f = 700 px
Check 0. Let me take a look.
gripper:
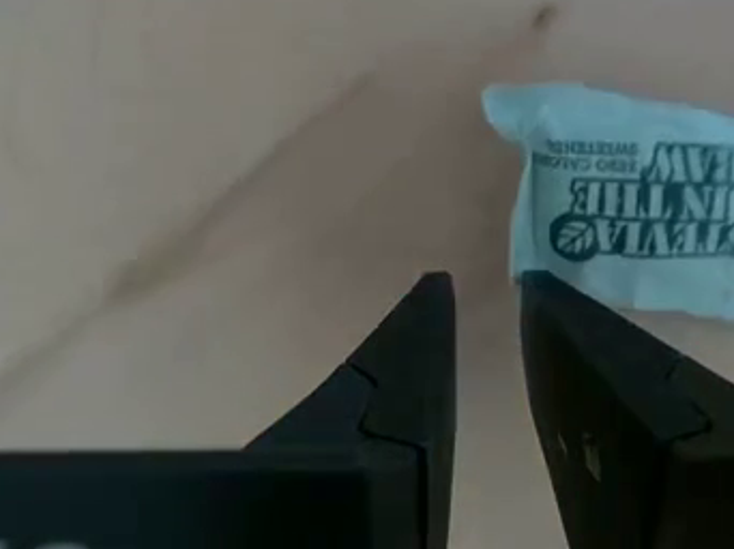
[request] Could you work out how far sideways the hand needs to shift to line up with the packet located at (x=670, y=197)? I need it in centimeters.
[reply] 3.1 cm to the right, roughly.
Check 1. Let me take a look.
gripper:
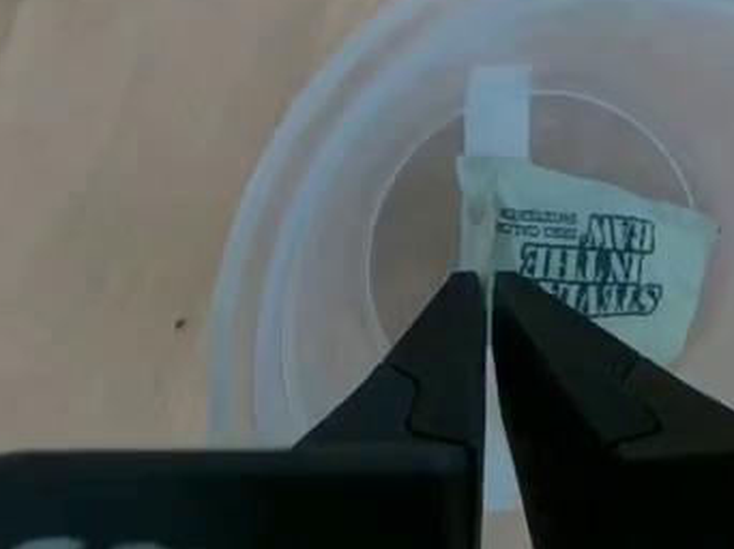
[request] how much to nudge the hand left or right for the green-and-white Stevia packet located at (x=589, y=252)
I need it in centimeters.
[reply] Around 2.1 cm to the right.
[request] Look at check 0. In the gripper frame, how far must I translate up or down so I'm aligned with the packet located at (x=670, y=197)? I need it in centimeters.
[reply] Offset is 1.3 cm up.
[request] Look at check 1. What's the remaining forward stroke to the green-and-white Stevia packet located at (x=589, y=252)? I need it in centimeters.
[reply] The green-and-white Stevia packet located at (x=589, y=252) is 1.9 cm ahead.
